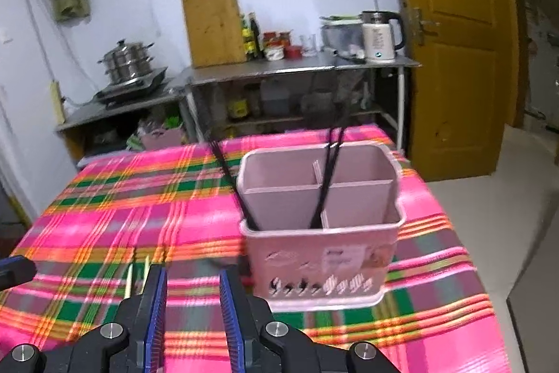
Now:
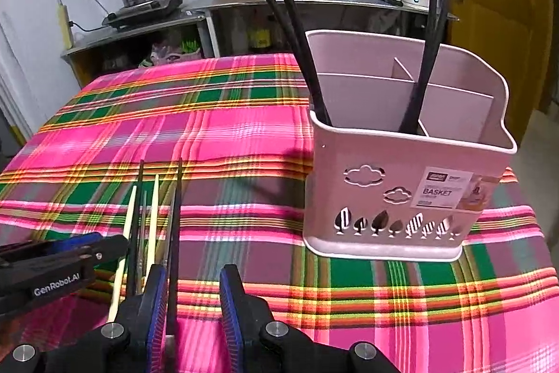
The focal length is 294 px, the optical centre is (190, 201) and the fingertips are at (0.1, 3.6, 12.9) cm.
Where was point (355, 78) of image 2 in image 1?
[273, 192]
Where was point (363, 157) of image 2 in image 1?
[276, 248]
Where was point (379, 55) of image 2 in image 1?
[301, 162]
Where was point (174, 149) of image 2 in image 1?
[159, 235]
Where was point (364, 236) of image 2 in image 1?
[294, 295]
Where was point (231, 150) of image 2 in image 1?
[203, 235]
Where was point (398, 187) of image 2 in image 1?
[307, 262]
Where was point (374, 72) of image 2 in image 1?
[293, 181]
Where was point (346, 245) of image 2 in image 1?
[283, 302]
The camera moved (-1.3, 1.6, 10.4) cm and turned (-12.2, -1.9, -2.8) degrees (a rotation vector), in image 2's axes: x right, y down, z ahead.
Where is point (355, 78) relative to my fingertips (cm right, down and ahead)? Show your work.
Same point in image 1: (273, 192)
Lens distortion: too large to triangulate
Estimated depth ≈ 15.0 cm
Right of the camera ≈ 10.3 cm
Down from the camera ≈ -7.7 cm
From the fingertips = (right, down, depth) − fingertips = (10.3, -7.7, 15.0) − (0.1, 3.6, 12.9) = (10.2, -11.3, 2.1) cm
Between the fingers? no
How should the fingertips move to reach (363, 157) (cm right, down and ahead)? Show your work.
Same point in image 1: (276, 248)
Lens distortion: too large to triangulate
Estimated depth ≈ 14.0 cm
Right of the camera ≈ 9.5 cm
Down from the camera ≈ -2.4 cm
From the fingertips = (right, down, depth) − fingertips = (9.5, -2.4, 14.0) − (0.1, 3.6, 12.9) = (9.4, -6.0, 1.1) cm
Between the fingers? no
